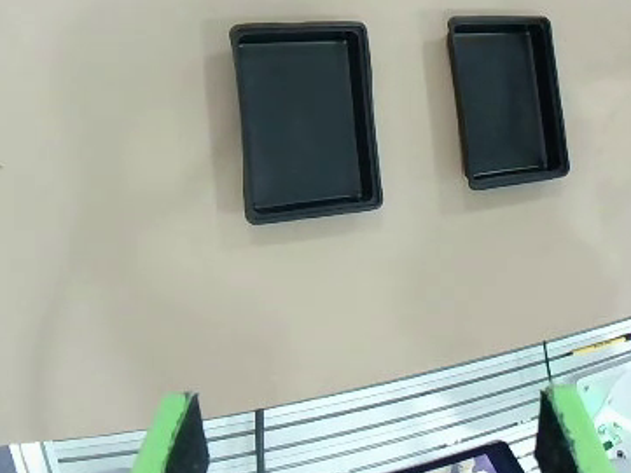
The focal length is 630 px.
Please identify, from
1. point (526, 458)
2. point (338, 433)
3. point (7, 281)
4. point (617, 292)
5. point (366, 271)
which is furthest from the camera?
point (526, 458)

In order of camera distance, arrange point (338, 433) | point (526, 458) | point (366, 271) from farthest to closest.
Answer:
point (526, 458), point (338, 433), point (366, 271)

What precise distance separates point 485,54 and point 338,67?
0.584ft

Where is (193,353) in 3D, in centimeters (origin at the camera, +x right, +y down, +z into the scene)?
(-12.3, 11.7, 61.6)

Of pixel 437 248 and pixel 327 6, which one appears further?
pixel 437 248

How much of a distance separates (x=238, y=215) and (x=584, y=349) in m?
0.61

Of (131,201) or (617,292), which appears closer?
(131,201)

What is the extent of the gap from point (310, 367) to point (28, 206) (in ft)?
1.07

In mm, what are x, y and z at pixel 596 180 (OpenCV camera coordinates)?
(353, -69, 733)

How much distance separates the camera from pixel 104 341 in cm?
59.0

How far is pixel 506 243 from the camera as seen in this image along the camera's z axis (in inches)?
27.67

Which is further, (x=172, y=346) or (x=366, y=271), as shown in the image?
(x=366, y=271)

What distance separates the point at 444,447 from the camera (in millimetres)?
864

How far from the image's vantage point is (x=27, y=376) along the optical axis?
570 millimetres

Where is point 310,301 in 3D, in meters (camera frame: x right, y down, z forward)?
(-0.006, 0.066, 0.645)

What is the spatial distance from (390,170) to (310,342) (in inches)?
7.87

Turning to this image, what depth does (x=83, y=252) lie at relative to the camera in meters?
0.58

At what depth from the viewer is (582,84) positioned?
0.72 m

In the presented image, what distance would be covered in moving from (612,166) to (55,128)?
654mm

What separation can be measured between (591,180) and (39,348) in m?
0.66

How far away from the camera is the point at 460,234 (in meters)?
0.69

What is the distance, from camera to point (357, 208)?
0.62 metres

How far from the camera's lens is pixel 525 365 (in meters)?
0.89
